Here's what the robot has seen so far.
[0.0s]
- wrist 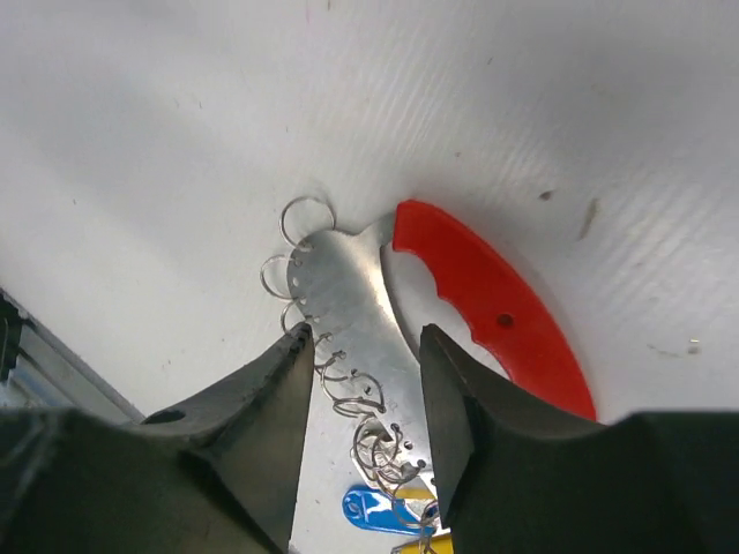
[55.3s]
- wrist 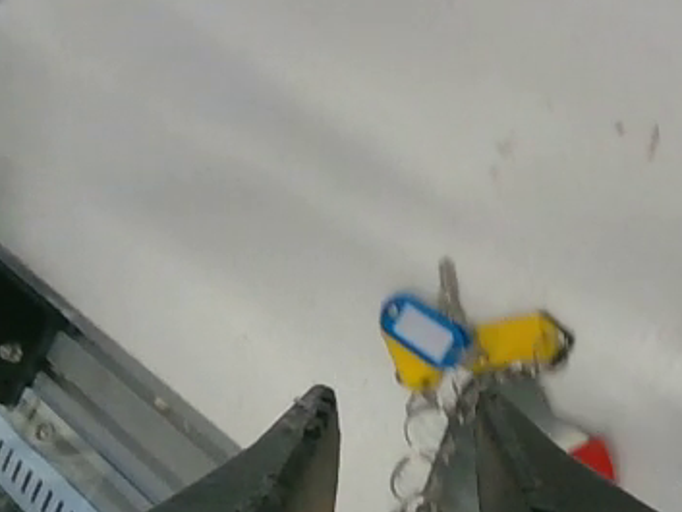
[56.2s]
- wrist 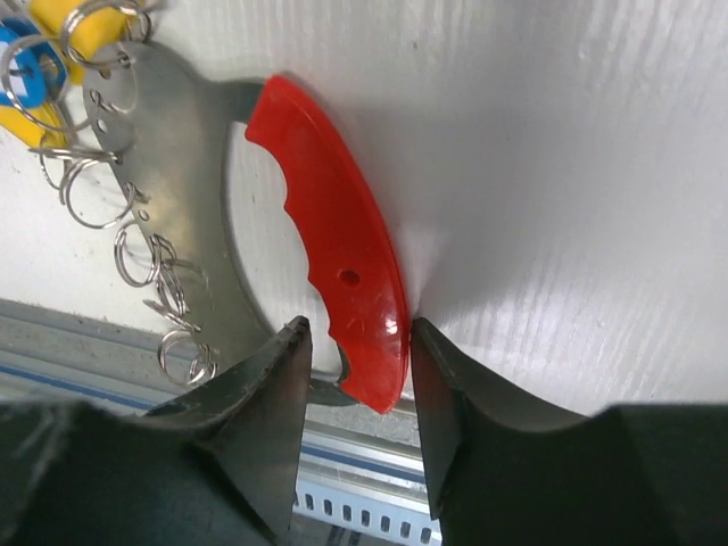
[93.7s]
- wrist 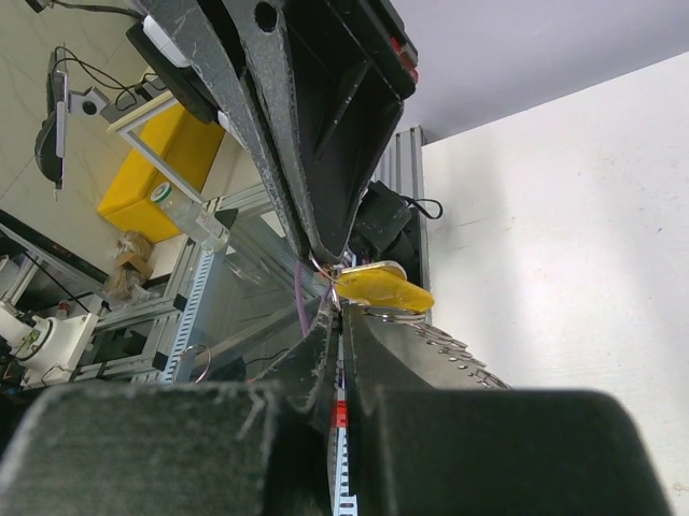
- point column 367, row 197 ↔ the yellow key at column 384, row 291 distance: 14.5 inches.
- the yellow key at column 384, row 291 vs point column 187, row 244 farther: Point column 187, row 244.
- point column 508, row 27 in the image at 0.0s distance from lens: 6.0 inches.
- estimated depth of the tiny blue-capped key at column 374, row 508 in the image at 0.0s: 8.7 inches.
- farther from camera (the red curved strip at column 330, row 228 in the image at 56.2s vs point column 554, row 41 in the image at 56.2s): The red curved strip at column 330, row 228 in the image at 56.2s.
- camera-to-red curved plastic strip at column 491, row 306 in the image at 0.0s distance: 6.8 inches.
